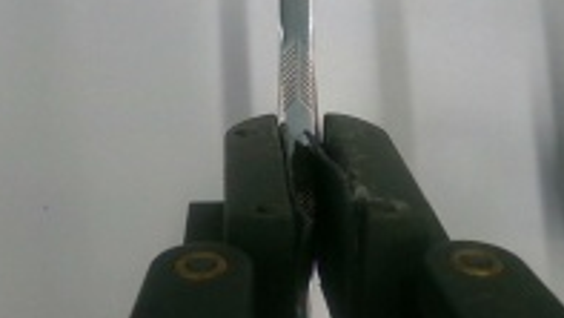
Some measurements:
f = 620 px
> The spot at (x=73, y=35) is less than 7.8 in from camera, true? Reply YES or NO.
YES.
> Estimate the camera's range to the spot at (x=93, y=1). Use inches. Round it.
6 in.
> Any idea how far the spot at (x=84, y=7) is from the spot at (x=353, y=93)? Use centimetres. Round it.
7 cm.
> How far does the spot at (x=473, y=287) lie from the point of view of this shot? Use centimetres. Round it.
7 cm.
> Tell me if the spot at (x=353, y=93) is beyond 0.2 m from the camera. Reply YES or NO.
NO.
